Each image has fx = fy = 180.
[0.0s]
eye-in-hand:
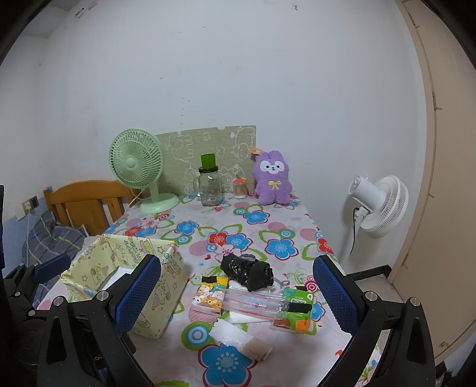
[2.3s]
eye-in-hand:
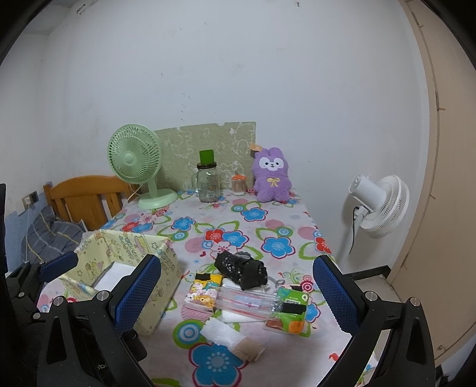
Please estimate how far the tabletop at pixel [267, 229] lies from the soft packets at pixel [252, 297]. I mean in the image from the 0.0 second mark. 27.9 cm
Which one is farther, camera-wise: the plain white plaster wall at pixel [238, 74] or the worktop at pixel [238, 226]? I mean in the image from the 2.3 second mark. the plain white plaster wall
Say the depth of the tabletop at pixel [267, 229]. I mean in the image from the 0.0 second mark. 51.6 cm
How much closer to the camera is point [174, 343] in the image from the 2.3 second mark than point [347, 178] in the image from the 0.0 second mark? 55.9 cm
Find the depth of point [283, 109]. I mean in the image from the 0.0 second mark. 66.3 cm
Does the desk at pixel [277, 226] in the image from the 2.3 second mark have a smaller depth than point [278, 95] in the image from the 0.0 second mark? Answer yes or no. yes
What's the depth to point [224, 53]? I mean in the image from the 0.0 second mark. 56.7 cm
